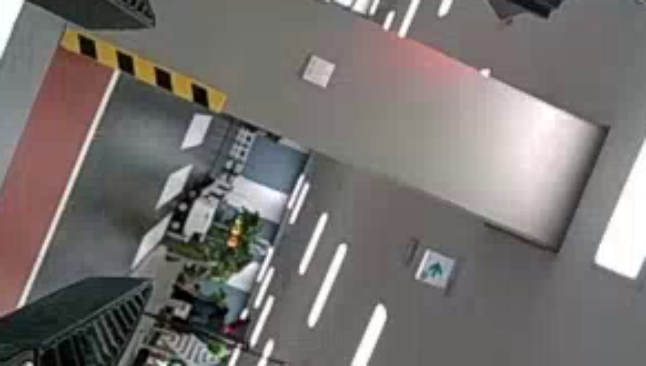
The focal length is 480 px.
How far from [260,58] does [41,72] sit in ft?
3.244

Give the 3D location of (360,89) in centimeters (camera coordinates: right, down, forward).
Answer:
(18.5, -46.0, 234.0)

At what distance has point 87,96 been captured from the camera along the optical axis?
293.8cm

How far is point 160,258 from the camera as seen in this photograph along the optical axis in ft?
28.680

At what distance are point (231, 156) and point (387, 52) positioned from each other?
1164.9cm

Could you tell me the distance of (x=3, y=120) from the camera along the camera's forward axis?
2007mm

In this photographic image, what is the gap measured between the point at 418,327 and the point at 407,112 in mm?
2040

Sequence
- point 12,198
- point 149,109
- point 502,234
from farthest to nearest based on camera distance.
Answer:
point 149,109 > point 502,234 > point 12,198

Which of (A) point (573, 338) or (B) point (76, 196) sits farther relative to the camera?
(B) point (76, 196)

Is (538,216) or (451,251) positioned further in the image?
(451,251)

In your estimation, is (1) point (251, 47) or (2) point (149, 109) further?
(2) point (149, 109)

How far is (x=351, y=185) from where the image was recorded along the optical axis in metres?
8.311

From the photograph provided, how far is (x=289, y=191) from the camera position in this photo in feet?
45.781

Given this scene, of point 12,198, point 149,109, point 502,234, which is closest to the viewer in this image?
point 12,198

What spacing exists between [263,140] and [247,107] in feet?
38.555

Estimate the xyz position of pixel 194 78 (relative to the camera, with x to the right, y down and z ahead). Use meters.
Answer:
(-0.611, -0.496, 2.254)

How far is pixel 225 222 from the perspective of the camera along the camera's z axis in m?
10.763

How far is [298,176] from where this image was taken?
14054 millimetres

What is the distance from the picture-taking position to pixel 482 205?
2.454 meters

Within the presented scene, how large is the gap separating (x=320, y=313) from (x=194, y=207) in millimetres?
3551

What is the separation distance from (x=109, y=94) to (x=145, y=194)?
266.4cm

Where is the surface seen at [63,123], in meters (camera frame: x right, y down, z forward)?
(-1.508, -0.349, 2.764)

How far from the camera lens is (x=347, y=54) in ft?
7.601
